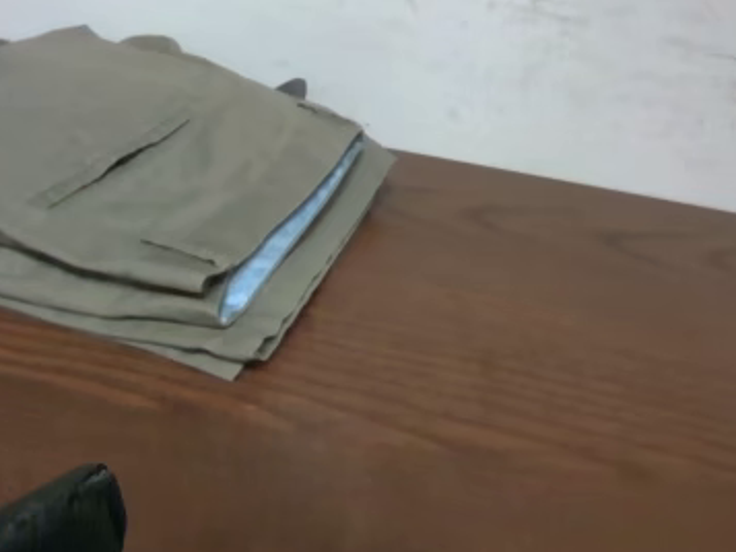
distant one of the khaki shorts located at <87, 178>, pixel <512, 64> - Pixel <512, 64>
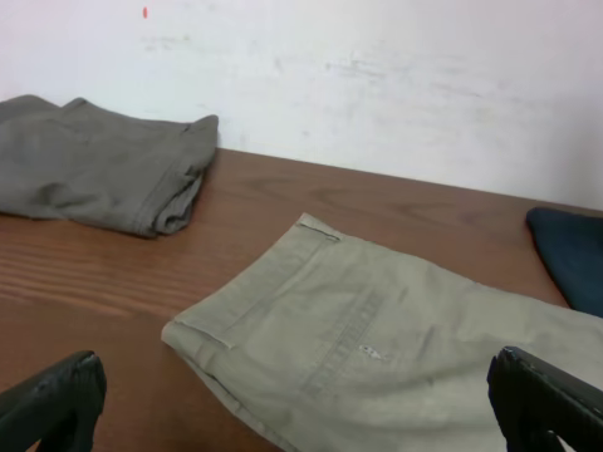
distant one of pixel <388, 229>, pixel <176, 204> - Pixel <388, 229>
